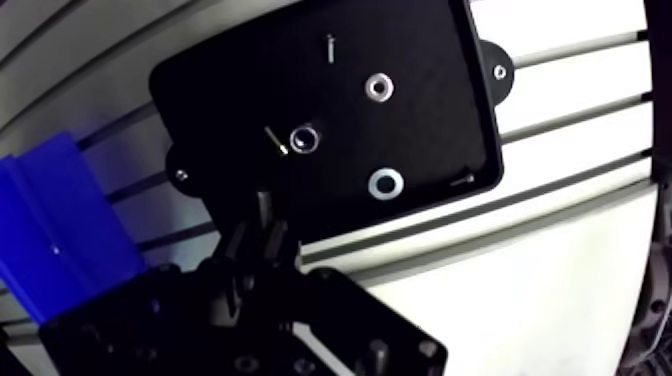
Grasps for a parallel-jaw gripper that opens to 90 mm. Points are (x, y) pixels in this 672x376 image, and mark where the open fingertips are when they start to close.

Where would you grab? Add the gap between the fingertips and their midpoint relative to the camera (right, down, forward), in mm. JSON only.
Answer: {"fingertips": [[281, 129], [330, 142]], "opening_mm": 32, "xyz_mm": [-16, -40, 241]}

